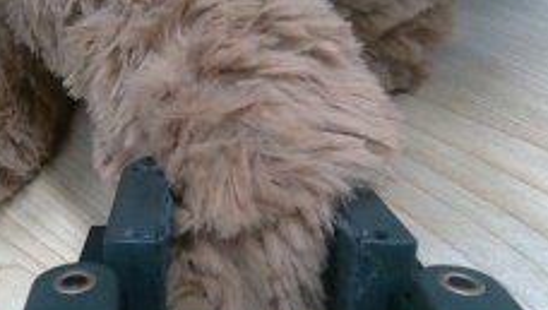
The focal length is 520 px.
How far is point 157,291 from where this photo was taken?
0.07 metres

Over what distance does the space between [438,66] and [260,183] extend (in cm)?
12.5

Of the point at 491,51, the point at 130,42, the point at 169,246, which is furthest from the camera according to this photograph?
the point at 491,51

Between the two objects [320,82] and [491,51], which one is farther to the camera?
[491,51]

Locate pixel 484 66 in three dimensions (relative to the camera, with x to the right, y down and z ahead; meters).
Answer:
(0.068, -0.029, 0.186)

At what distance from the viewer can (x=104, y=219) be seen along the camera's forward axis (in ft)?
0.53

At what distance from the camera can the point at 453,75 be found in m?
0.18

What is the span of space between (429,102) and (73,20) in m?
0.12

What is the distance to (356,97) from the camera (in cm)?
9.6

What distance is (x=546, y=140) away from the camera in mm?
165

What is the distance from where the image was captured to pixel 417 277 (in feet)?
0.25

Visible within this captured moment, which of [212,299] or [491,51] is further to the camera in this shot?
[491,51]

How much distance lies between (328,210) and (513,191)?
3.55 inches

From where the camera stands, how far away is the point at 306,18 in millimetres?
98

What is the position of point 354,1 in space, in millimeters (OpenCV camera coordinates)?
(22, -44, 155)

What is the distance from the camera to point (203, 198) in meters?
0.08

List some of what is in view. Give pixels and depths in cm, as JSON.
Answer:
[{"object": "brown teddy bear", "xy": [212, 34], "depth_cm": 9.6}]

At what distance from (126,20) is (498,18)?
148 millimetres
